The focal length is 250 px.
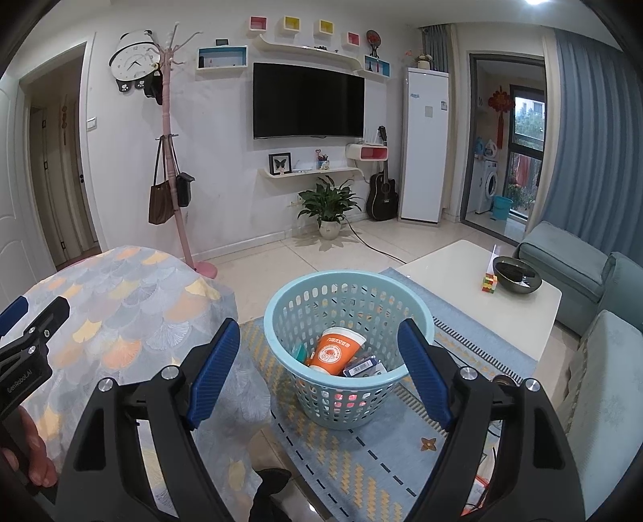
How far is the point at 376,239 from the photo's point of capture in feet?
7.228

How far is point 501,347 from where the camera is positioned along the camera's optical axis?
57.0 cm

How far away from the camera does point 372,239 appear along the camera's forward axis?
220.3 centimetres

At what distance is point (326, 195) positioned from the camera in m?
1.981

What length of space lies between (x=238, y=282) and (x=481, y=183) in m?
3.342

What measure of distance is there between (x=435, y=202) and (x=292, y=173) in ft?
5.154

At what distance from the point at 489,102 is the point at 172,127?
4336 mm

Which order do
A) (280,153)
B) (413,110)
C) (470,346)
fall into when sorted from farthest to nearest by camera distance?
(413,110)
(280,153)
(470,346)

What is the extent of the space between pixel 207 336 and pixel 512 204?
4.358 meters

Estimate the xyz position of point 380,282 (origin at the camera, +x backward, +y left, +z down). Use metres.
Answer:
(-0.467, -0.114, 0.041)

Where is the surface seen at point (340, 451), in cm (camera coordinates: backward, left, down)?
(-37.8, -3.8, 37.1)

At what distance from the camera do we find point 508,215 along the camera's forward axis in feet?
9.642

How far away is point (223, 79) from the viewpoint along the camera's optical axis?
4.394ft

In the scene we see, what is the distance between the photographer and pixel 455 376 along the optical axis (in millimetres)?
69

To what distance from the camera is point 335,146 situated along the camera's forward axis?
2100 millimetres

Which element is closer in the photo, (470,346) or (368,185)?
(470,346)

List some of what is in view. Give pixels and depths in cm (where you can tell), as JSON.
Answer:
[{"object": "orange cup", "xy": [335, 353], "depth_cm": 44.6}, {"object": "blue basket", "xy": [418, 321]}]

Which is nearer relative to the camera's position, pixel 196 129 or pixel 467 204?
pixel 196 129
